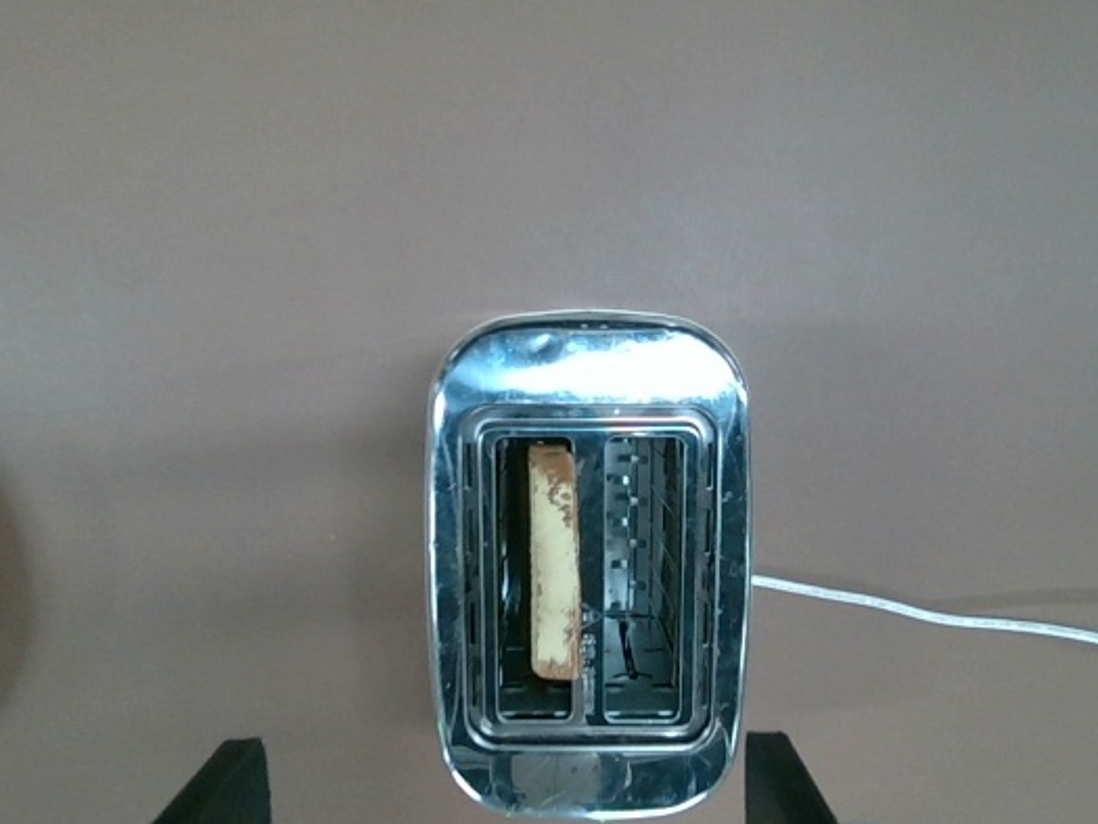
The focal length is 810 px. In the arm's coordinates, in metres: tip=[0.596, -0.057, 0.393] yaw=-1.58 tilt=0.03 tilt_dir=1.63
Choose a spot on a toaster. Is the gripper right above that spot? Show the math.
Toaster: pixel (588, 557)
Spot straight below the gripper: (544, 540)
Gap right in the picture ≈ 0.019 m
Gap up in the picture ≈ -0.016 m
Picture right, in the arm's axes = (cos(yaw), sin(yaw)) = (cos(-1.58), sin(-1.58)) = (-0.009, -1.000)
Picture up, in the arm's axes = (-sin(yaw), cos(yaw)) = (1.000, -0.009)
Move = gap right × picture right + gap up × picture up = 0.019 × (-0.009, -1.000) + (-0.016) × (1.000, -0.009) = (-0.016, -0.019) m
Goal = tip + move = (0.596, -0.057) + (-0.016, -0.019) = (0.580, -0.076) m
Length of the move = √((-0.016)² + (-0.019)²) = 0.025 m
Lined up (within 0.02 m)? 0.025 ≥ 0.02, so no
